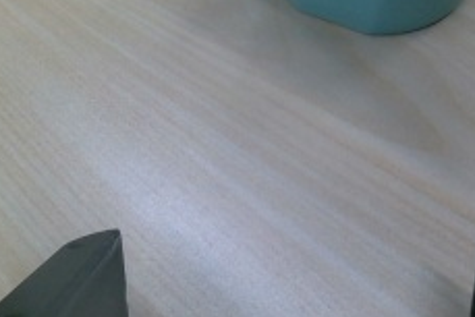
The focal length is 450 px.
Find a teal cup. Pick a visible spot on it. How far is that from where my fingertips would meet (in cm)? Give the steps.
Where the fingertips would meet: pixel (294, 251), depth ≈ 11.2 cm
Teal cup: pixel (380, 5), depth ≈ 14.2 cm
Ahead = object depth - fingertip depth = 14.2 - 11.2 = 3.0 cm
Right of the fingertips ≈ 3.0 cm
Down from the fingertips ≈ -7.6 cm
Straight-line distance = √(ahead² + right² + down²) = √(3.0² + 3.0² + (-7.6)²) = 8.7 cm
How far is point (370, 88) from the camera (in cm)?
14.2
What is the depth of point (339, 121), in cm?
13.6
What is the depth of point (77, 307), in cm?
7.1
